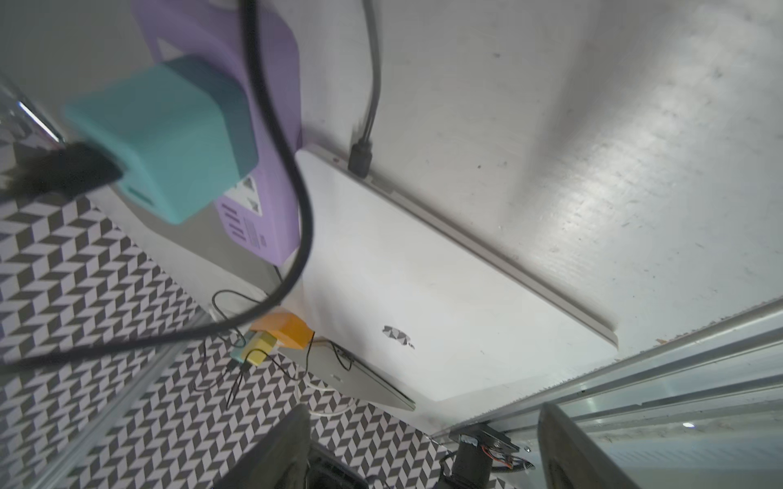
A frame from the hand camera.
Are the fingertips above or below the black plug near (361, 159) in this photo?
Below
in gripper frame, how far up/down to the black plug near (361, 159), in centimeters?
Up: 6.5 cm
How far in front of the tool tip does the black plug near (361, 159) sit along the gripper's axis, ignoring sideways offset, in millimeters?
Around 79 mm
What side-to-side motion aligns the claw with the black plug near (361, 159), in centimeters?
Left: 2.0 cm
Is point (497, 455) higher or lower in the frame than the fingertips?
Lower
